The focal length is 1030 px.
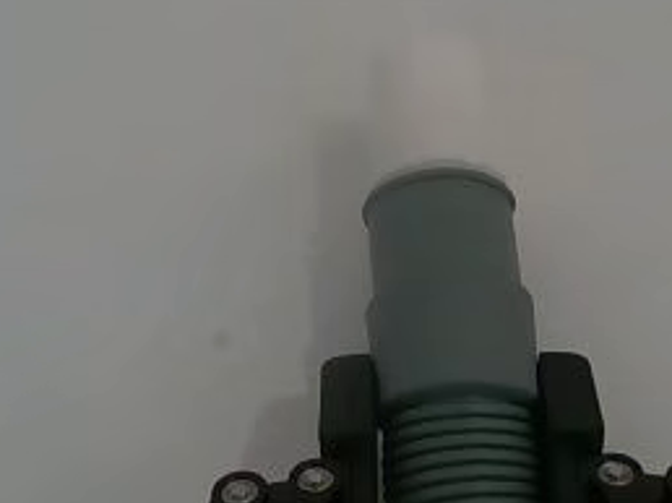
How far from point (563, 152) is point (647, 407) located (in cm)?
5.4

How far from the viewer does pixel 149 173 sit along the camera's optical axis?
0.709 ft

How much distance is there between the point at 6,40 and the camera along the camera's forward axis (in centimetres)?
24.1

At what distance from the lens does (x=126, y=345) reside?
19.8 centimetres

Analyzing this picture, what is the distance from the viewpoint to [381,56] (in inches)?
8.77

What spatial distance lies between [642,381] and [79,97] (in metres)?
0.134

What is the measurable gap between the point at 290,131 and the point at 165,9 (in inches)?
1.86

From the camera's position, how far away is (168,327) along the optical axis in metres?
0.199

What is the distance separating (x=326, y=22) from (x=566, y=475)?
4.86 inches

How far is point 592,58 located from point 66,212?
0.112m

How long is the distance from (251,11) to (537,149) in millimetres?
76

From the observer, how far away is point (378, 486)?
0.154 m

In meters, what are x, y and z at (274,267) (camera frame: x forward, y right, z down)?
(0.202, -0.012, 0.003)

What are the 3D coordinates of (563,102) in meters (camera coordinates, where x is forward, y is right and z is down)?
(0.203, 0.046, -0.030)

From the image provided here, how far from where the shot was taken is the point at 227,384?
0.191 metres

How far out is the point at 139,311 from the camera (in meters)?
0.201

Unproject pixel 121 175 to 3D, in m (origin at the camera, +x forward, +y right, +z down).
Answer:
(0.217, -0.044, -0.016)

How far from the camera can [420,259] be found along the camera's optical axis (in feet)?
0.537
